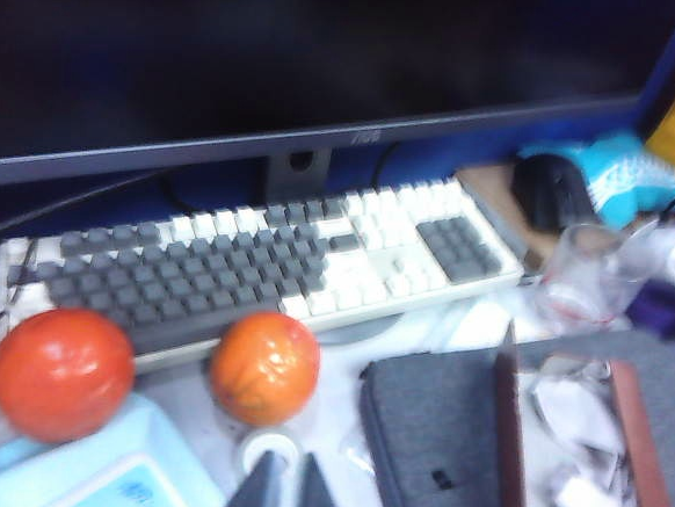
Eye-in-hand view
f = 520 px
What is the distance between the camera and the point at (x=654, y=318)? Answer in a sentence.
The depth is 49.2 centimetres.
Find the distance between the point at (x=501, y=60) and the camera. Answer in a sentence.
I'd estimate 38.6 centimetres.
For this image, determine the depth of the point at (x=178, y=490). Tell me briefly.
About 29.4 centimetres from the camera.
Which object lies further away from the lens, the point at (x=98, y=464) or the point at (x=14, y=281)? Tell me briefly.
Looks like the point at (x=14, y=281).
